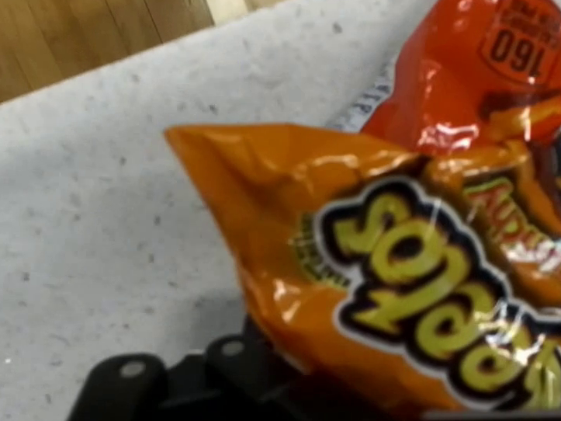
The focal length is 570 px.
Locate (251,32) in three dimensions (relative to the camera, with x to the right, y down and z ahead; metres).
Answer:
(-0.007, -0.044, 0.142)

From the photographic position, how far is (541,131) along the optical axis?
4.21 inches

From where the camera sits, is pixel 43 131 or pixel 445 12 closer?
pixel 445 12

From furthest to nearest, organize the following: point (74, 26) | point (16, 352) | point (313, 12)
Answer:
1. point (74, 26)
2. point (16, 352)
3. point (313, 12)

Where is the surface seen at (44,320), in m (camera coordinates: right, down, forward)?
(-0.066, 0.031, 0.165)

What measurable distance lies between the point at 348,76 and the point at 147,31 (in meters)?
0.889

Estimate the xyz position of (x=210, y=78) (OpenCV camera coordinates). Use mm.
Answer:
(-17, -33, 145)

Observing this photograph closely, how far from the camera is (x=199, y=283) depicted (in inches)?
6.35

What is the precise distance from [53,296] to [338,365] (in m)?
0.094

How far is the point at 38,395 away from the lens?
171 millimetres

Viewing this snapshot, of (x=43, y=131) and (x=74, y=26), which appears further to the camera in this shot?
(x=74, y=26)

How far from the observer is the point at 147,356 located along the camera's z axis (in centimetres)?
11.1

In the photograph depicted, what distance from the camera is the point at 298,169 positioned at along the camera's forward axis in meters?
0.102

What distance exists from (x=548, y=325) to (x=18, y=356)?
142mm

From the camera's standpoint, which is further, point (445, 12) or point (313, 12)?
point (313, 12)

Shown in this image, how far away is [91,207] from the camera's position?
6.11 inches

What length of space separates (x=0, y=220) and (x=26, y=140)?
2.3 cm

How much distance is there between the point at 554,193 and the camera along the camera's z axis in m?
0.105

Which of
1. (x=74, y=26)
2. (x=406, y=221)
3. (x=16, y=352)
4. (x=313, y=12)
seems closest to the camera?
(x=406, y=221)

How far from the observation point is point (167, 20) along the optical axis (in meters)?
0.958

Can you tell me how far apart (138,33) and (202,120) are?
2.898 ft

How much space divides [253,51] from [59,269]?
0.259 feet

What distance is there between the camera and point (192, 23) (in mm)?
960
